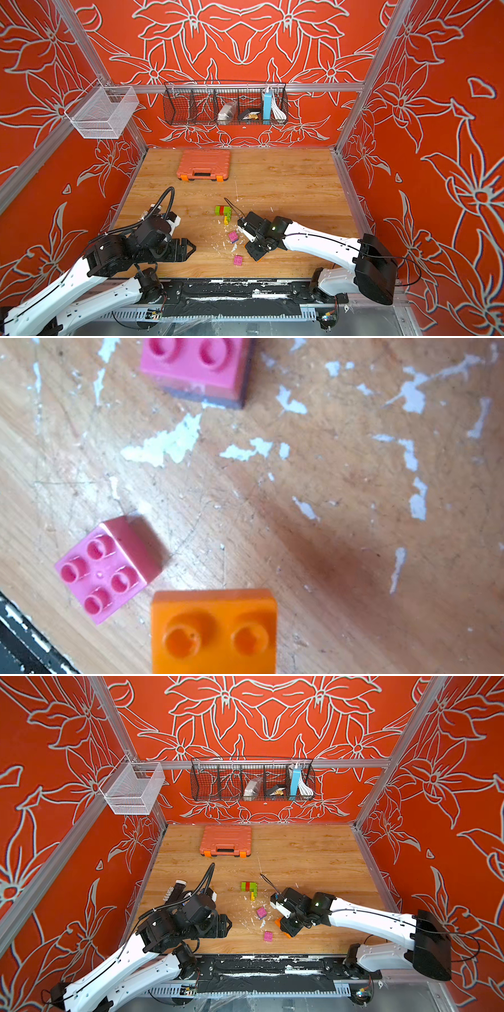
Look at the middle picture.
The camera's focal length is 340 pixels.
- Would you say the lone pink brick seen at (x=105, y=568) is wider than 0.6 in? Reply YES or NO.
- YES
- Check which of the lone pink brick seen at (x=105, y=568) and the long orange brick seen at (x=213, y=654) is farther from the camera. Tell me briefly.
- I'd go with the lone pink brick.
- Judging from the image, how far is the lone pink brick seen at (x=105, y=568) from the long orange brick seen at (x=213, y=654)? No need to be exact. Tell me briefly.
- Approximately 3 in.
